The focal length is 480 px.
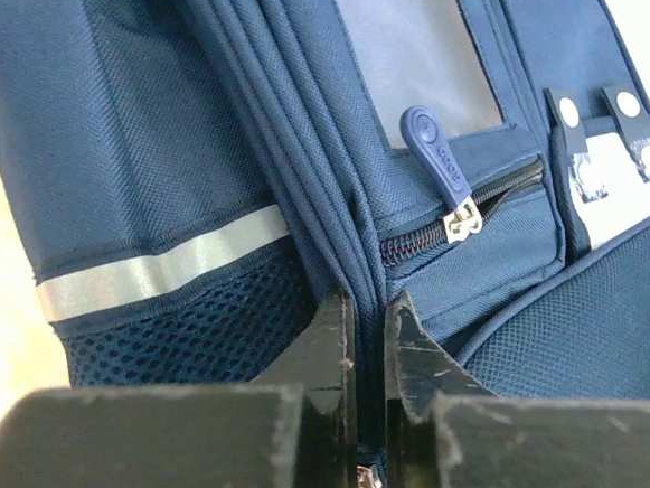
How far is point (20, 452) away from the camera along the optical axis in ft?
0.109

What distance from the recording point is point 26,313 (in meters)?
0.168

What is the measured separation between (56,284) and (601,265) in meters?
0.193

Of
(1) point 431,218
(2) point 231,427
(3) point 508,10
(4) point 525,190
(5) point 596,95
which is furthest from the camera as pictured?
(5) point 596,95

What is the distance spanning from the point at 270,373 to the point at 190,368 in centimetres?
5.0

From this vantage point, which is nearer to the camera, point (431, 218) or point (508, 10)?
point (431, 218)

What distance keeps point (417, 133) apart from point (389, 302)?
50mm

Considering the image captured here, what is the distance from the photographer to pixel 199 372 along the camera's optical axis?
0.127m

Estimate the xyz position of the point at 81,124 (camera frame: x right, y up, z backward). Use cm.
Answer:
(-5.7, 2.8, -11.8)

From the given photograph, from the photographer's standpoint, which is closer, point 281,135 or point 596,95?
point 281,135

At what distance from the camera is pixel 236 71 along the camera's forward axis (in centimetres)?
11.6

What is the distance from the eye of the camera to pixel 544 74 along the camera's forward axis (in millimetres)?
216

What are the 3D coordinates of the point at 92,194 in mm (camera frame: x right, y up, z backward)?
(-53, 12, -117)

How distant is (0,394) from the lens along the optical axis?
16.2cm

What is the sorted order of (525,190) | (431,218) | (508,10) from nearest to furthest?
1. (431,218)
2. (525,190)
3. (508,10)

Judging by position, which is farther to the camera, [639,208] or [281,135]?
[639,208]

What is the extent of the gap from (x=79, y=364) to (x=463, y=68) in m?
0.157

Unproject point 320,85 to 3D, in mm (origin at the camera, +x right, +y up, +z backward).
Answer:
(-1, 41, -125)

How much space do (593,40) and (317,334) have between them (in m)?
0.250

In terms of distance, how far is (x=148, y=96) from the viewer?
12.8 cm

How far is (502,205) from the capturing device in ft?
0.568

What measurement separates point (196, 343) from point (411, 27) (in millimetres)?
128

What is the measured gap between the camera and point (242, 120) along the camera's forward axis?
12.5cm
